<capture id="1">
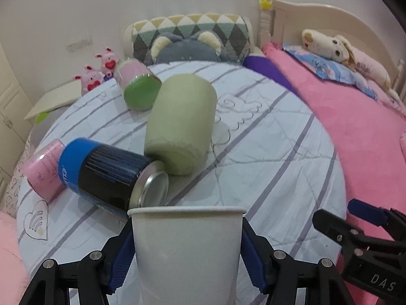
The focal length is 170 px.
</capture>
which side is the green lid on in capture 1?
Left.

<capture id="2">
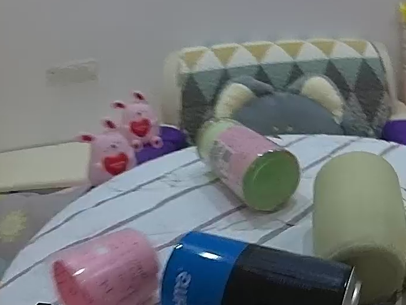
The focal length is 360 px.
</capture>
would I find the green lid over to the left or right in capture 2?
Right.

